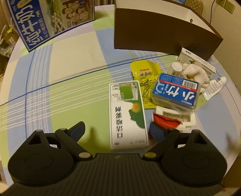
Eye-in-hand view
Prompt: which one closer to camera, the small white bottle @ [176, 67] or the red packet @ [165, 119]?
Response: The red packet

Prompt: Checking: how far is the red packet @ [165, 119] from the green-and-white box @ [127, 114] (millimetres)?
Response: Roughly 57 mm

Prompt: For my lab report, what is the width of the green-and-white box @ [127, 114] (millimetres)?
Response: Roughly 54 mm

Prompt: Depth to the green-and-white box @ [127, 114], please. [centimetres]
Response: Roughly 16.8 cm

